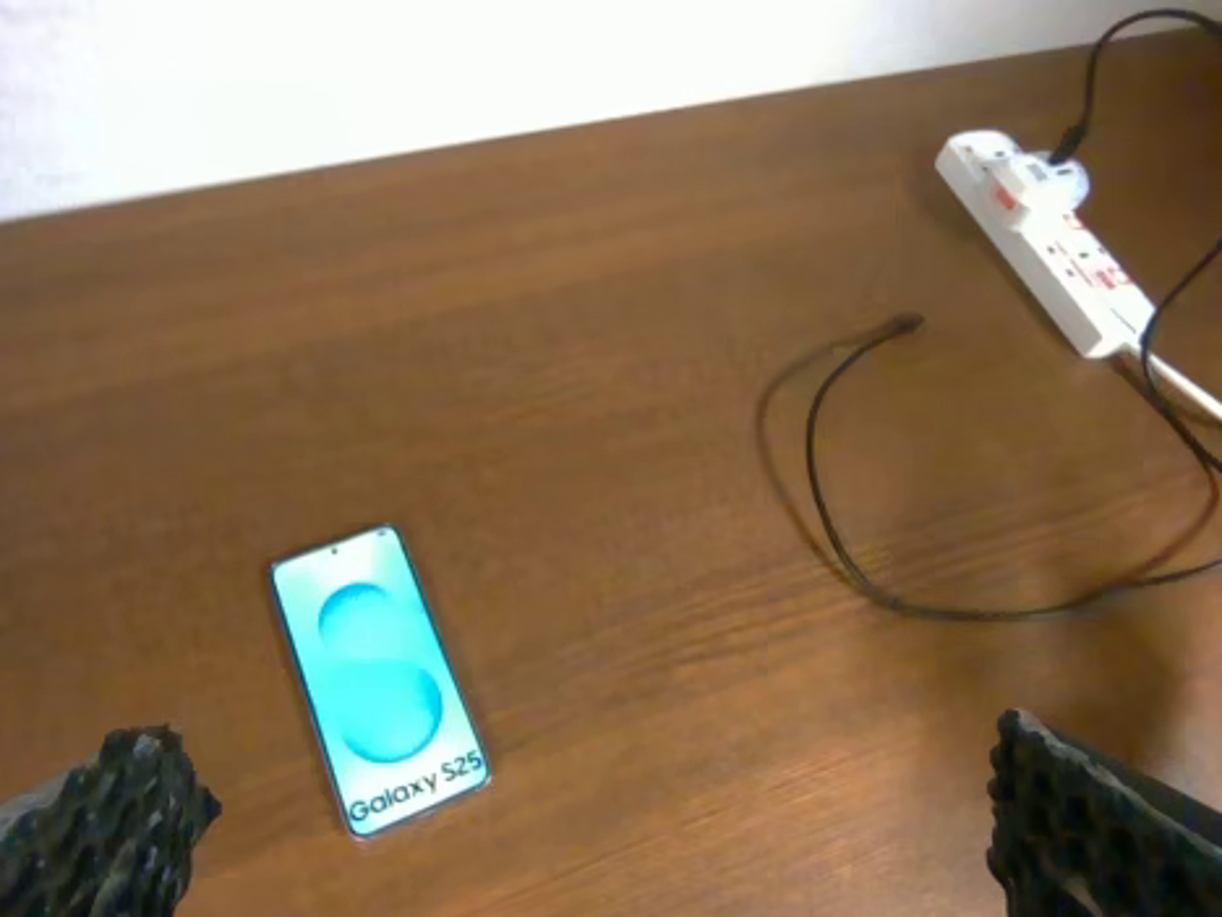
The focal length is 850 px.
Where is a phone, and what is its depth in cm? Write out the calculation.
Pixel: (387, 709)
Edge pixels: (330, 543), (423, 810)
Apparent span = √((423 − 330)² + (810 − 543)²) = 283 px
Real span ≈ 14.4 cm
Depth = focal length × real span / apparent span = 850 × 14.4 / 283 = 43.3 cm
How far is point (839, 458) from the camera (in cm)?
52.8
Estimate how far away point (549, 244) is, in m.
0.589
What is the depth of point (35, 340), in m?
0.500
